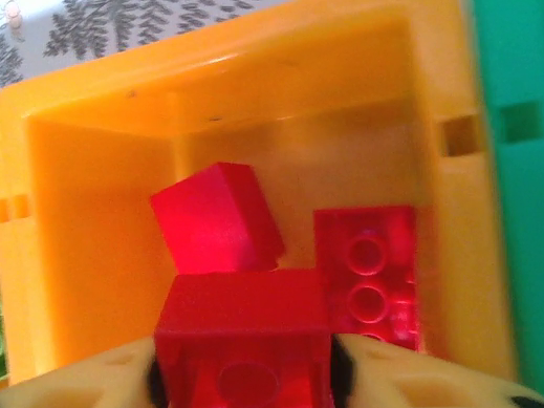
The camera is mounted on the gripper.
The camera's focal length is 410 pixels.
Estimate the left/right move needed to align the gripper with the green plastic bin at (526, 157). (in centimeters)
4.7 right

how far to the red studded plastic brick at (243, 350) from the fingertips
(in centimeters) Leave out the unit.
1.6

